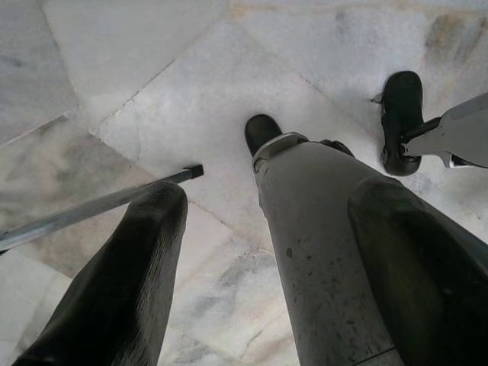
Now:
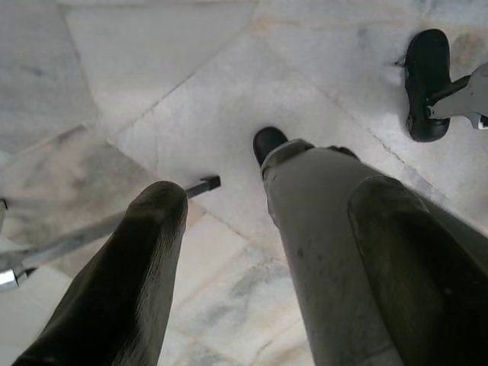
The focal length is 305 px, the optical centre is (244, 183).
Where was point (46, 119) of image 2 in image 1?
[28, 110]
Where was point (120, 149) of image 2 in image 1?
[102, 140]
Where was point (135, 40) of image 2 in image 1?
[113, 29]
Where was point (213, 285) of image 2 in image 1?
[199, 276]
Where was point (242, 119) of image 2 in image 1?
[223, 106]
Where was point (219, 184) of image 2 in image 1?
[202, 173]
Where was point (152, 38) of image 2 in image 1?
[130, 27]
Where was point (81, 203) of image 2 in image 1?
[65, 195]
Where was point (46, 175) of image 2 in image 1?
[30, 167]
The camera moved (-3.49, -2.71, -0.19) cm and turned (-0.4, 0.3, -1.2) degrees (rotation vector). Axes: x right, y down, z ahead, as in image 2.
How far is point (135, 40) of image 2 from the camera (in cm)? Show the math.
Match in image 1: (113, 29)
Lens distortion: small
Corrected for the turn = (113, 29) rotated by (0.4, -0.3, 1.2) degrees = (114, 23)
Parallax in x = 114 - 135 = -21 px
Pixels from centre = 114 - 244 = -130 px
Depth = (focal length · move right - pixels from centre · move ahead) / parallax = (305 · (-3.49) - (-130) · (-0.19)) / (-21) = (-1064.45 - 24.7) / (-21) = -1089.15 / (-21) = 51.9 cm
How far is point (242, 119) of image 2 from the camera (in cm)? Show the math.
Match in image 1: (223, 106)
Lens distortion: small
Corrected for the turn = (223, 106) rotated by (0.4, -0.3, 1.2) degrees = (223, 103)
Parallax in x = 223 - 242 = -19 px
Pixels from centre = 223 - 244 = -21 px
Depth = (focal length · move right - pixels from centre · move ahead) / parallax = (305 · (-3.49) - (-21) · (-0.19)) / (-19) = (-1064.45 - 3.99) / (-19) = -1068.44 / (-19) = 56.2 cm
